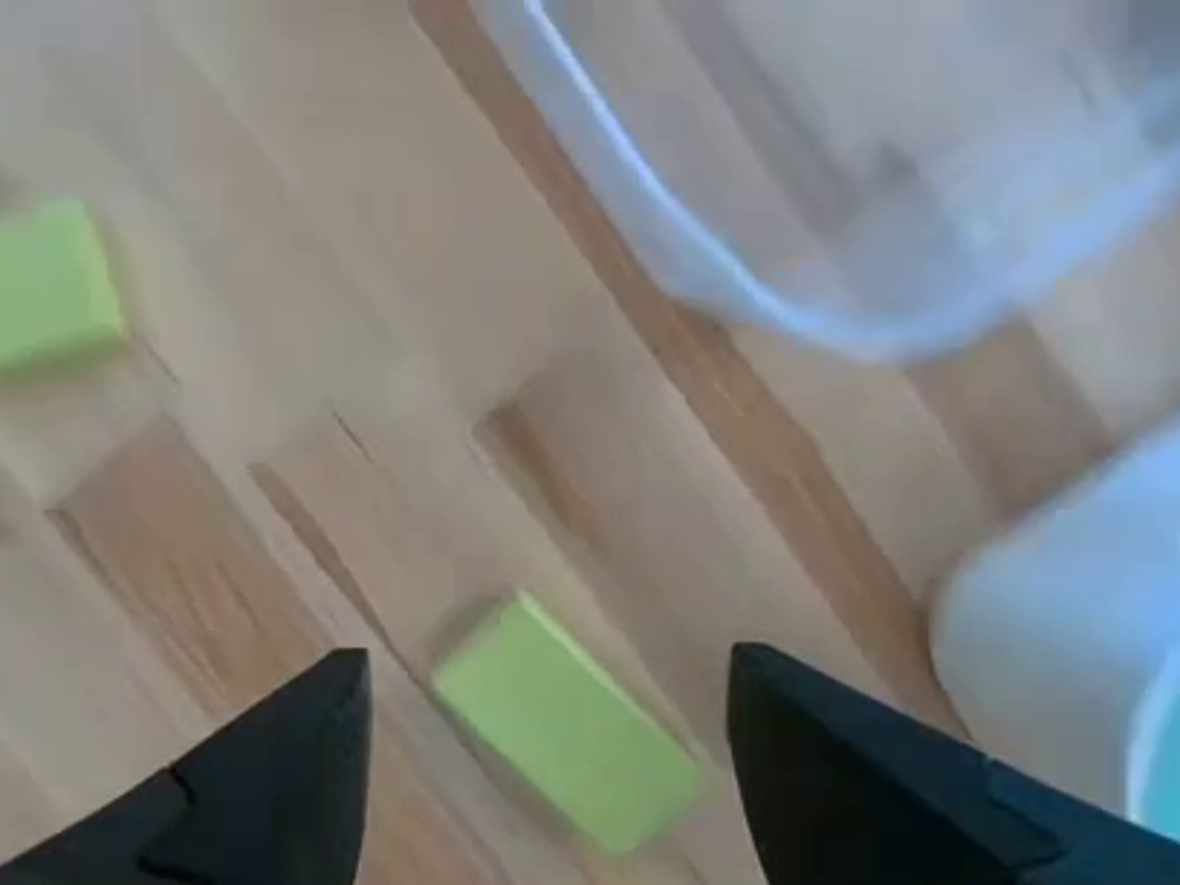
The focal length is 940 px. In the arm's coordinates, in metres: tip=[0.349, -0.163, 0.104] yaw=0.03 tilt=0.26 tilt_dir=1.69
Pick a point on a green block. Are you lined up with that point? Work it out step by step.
Green block: pixel (522, 681)
Where the gripper would land: (528, 552)
Offset right in the image ~ -0.001 m
Offset up in the image ~ -0.027 m
Image right, in the arm's axes = (cos(yaw), sin(yaw)) = (cos(0.03), sin(0.03)) = (1.000, 0.030)
Image up, in the arm's axes = (-sin(yaw), cos(yaw)) = (-0.030, 1.000)
Move = offset right * image right + offset up * image up = -0.001 * (1.000, 0.030) + (-0.027) * (-0.030, 1.000) = (0.000, -0.027) m
New position = tip + move = (0.349, -0.163) + (0.000, -0.027) = (0.349, -0.190) m
Distance to move = sqrt(0.000**2 + (-0.027)**2) = 0.027 m
Lined up (within 0.02 m)? 0.027 >= 0.02, so no
